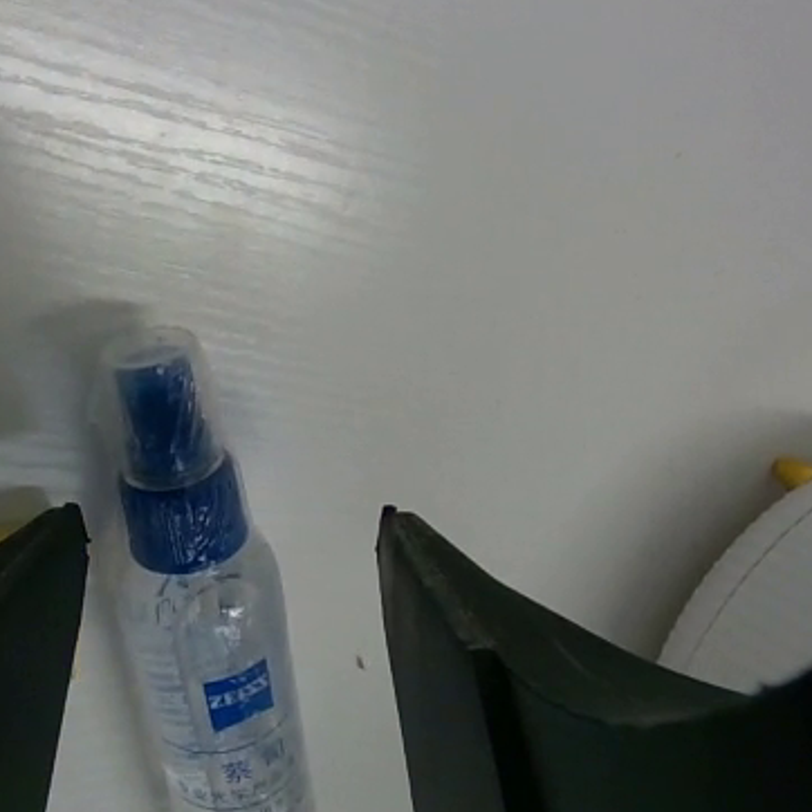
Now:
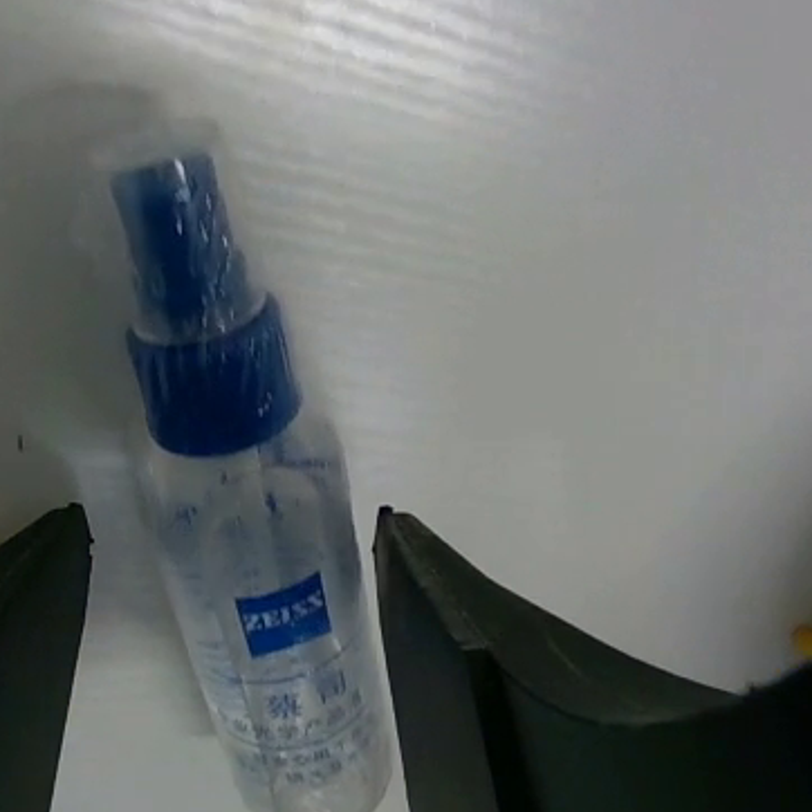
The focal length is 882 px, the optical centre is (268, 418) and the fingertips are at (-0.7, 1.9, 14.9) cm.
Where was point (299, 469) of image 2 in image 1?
[248, 581]
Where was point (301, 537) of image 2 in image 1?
[251, 632]
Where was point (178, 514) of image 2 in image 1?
[154, 619]
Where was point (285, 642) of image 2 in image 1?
[239, 717]
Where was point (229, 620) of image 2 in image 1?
[196, 700]
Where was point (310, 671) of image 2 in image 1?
[258, 740]
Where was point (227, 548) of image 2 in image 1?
[193, 644]
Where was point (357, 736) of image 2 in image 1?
[292, 796]
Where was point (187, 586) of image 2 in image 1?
[157, 678]
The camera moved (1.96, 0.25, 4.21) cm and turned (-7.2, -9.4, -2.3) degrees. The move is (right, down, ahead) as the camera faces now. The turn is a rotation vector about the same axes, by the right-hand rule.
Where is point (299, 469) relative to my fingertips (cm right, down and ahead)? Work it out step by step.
In image 1: (248, 581)
Lens distortion: small
Without the rotation = (248, 581) rotated by (7.2, 9.4, 2.3) degrees = (389, 471)
Shift in x = 389 − 299 = 90 px
Pixels from centre = 389 − 268 = 121 px
Depth = (focal length × move right − pixels from centre × move ahead) ÷ shift = (882 × 1.96 − 121 × 4.21) ÷ 90 = (1728.72 − 509.41) ÷ 90 = 1219.31 ÷ 90 = 13.5 cm
Right of the camera = (x − centre x) × depth ÷ focal length = (299 − 268) × 13.5 ÷ 882 = 0.5 cm
Down from the camera = (y − centre y) × depth ÷ focal length = (469 − 418) × 13.5 ÷ 882 = 0.8 cm
From the fingertips = (right, down, depth) − fingertips = (0.5, 0.8, 13.5) − (-0.7, 1.9, 14.9) = (1.2, -1.1, -1.4) cm
Between the fingers? maybe
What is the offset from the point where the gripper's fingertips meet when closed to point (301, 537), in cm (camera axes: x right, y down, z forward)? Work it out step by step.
In image 1: (251, 632)
Lens distortion: small
Without the rotation = (251, 632) rotated by (7.2, 9.4, 2.3) degrees = (389, 521)
Shift in x = 389 − 301 = 88 px
Pixels from centre = 389 − 268 = 121 px
Depth = (focal length × move right − pixels from centre × move ahead) ÷ shift = (882 × 1.96 − 121 × 4.21) ÷ 88 = (1728.72 − 509.41) ÷ 88 = 1219.31 ÷ 88 = 13.9 cm
Right of the camera = (x − centre x) × depth ÷ focal length = (301 − 268) × 13.9 ÷ 882 = 0.5 cm
Down from the camera = (y − centre y) × depth ÷ focal length = (537 − 418) × 13.9 ÷ 882 = 1.9 cm
From the fingertips = (right, down, depth) − fingertips = (0.5, 1.9, 13.9) − (-0.7, 1.9, 14.9) = (1.2, 0.0, -1.0) cm
Between the fingers? yes
